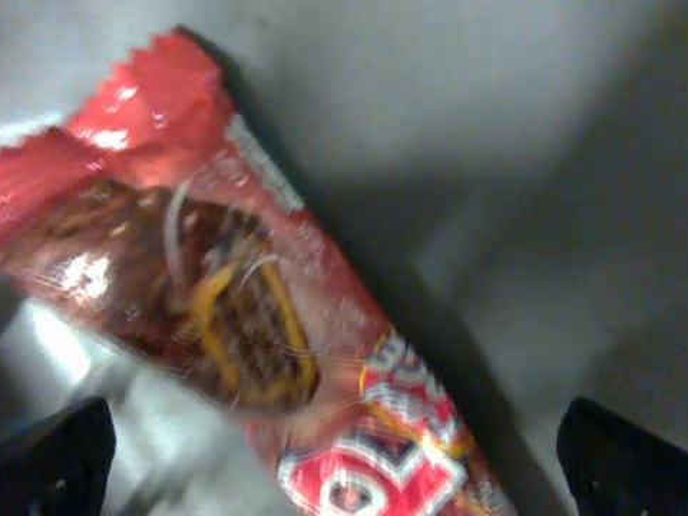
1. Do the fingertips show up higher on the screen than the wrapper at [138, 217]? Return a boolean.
false
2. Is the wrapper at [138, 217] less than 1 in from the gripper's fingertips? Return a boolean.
false
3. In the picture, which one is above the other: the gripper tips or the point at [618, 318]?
the point at [618, 318]
